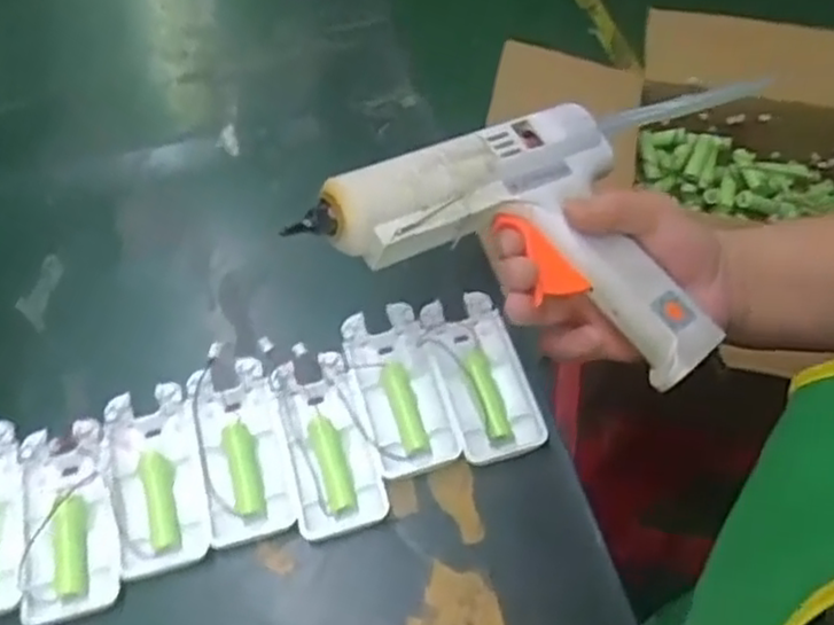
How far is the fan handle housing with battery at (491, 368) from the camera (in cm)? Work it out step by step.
Edges: (465, 294), (521, 455)
Physical span ≈ 9.5 cm
Span in pixels = √((521 - 465)² + (455 - 294)²) = 170 px
Focal length ≈ 780 px
Depth = focal length · physical span / span in pixels = 780 · 9.5 / 170 = 43.6 cm
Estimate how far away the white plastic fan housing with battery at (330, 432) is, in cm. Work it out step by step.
Edges: (302, 345), (338, 535)
Physical span ≈ 10.3 cm
Span in pixels = √((338 - 302)² + (535 - 345)²) = 193 px
Depth = focal length · physical span / span in pixels = 780 · 10.3 / 193 = 41.6 cm
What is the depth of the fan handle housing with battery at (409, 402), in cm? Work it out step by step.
Edges: (360, 314), (416, 475)
Physical span ≈ 9.4 cm
Span in pixels = √((416 - 360)² + (475 - 314)²) = 170 px
Depth = focal length · physical span / span in pixels = 780 · 9.4 / 170 = 43.1 cm
